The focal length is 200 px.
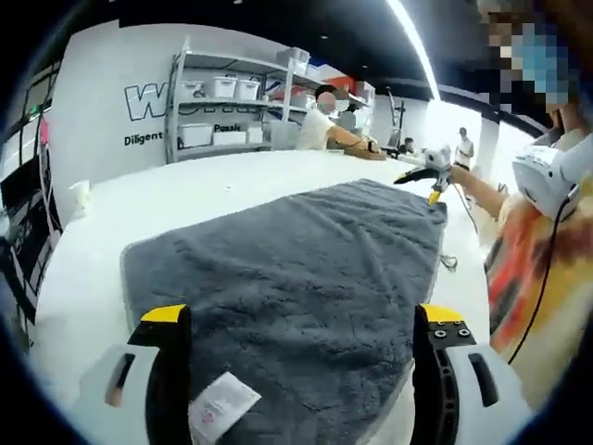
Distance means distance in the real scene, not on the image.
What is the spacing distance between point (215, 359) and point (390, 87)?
6572 mm

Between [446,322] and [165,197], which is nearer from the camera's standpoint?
[446,322]

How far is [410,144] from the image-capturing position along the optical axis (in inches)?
129.37

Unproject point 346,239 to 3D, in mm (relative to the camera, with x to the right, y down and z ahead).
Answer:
(68, 27, 288)

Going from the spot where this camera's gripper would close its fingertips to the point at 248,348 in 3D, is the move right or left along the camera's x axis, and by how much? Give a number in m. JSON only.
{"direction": "left", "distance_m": 0.037}

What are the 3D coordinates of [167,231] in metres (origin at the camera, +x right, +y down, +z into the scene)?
(-0.214, 0.016, 0.264)

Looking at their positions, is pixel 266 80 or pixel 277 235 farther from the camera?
pixel 266 80

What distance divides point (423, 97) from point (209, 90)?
5504mm

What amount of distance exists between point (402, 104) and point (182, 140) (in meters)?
2.63

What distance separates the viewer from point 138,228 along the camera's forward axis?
0.26 meters

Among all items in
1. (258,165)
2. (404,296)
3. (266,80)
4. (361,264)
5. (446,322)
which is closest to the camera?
(446,322)

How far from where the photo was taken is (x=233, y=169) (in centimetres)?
67.9

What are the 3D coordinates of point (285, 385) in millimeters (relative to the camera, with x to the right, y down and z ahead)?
(-10, 113, 101)

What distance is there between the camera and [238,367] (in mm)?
109

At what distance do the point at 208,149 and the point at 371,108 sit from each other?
4400 millimetres

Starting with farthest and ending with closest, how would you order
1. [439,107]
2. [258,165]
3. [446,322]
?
[439,107] → [258,165] → [446,322]

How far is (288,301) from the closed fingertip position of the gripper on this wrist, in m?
0.06

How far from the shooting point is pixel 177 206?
35.7 centimetres

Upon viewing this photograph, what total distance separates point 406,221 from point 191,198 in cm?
47.4

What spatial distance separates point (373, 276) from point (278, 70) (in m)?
2.98

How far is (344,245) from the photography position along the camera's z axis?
276 millimetres

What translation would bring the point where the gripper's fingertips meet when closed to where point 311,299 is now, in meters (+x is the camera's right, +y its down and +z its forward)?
(0.014, 0.026, 0.056)

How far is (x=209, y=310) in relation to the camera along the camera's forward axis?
0.15 meters

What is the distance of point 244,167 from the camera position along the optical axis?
2.364 feet

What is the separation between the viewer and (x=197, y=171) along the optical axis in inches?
24.76

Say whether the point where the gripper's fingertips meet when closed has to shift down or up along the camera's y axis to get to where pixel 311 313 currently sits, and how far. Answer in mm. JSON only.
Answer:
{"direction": "down", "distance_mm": 33}

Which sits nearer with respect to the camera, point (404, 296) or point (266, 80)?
point (404, 296)
